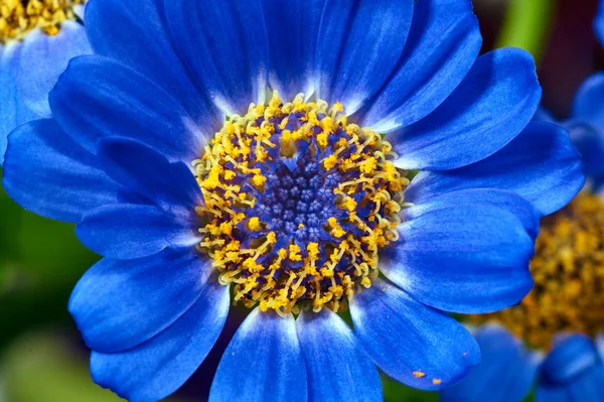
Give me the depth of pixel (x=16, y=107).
The camera is 3.2in from pixel (x=16, y=107).
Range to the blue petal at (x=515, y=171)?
3.2in.
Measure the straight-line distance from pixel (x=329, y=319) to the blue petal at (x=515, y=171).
Around 0.6in.
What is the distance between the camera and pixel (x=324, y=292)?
Around 3.3in.
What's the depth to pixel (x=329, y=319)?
Approximately 3.3in.
